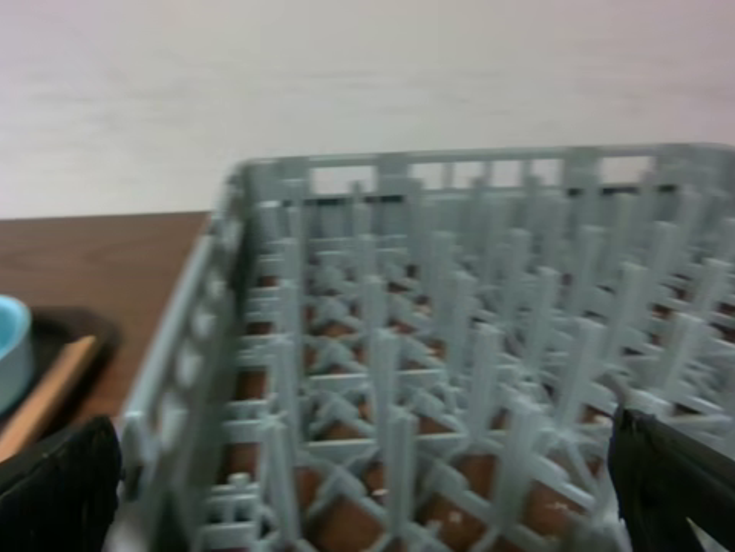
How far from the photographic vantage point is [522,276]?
0.382 metres

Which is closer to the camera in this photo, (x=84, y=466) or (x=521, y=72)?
(x=84, y=466)

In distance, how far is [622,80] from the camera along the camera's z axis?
0.549 m

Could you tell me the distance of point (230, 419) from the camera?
308mm

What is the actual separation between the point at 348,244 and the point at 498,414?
0.225 m

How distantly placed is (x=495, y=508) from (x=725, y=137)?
565 millimetres

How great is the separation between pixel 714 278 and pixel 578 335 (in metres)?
0.151

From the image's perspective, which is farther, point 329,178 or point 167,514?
point 329,178

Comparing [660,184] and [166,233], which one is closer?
[660,184]

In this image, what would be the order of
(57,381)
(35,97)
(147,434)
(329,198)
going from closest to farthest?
1. (147,434)
2. (57,381)
3. (329,198)
4. (35,97)

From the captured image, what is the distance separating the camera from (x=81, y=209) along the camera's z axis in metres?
0.589

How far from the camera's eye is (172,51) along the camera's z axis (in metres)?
0.507

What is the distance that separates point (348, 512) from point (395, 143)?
1.370ft

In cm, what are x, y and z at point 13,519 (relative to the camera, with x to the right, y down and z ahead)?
(-5.1, 3.5, 6.9)

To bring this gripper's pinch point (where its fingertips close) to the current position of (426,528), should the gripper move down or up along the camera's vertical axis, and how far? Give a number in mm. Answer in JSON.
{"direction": "down", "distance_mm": 93}

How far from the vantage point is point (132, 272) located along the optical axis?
0.482 meters

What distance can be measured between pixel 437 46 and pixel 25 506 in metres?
0.541

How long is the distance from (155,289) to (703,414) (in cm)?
43.7

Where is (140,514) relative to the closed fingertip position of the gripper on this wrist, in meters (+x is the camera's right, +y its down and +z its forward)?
(-0.084, 0.056, 0.090)

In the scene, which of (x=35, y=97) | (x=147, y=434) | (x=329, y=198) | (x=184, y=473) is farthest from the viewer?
(x=35, y=97)

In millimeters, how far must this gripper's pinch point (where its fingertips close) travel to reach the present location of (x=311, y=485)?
192

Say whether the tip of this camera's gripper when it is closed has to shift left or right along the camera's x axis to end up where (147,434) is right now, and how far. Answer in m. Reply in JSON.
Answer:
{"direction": "left", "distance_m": 0.087}

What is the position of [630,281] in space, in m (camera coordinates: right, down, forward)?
(0.169, 0.003, 0.323)

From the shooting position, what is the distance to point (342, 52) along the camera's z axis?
51.9 centimetres

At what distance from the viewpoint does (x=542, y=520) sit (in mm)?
255

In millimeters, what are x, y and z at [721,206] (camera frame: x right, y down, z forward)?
(342, -67, 485)

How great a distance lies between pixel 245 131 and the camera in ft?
1.815
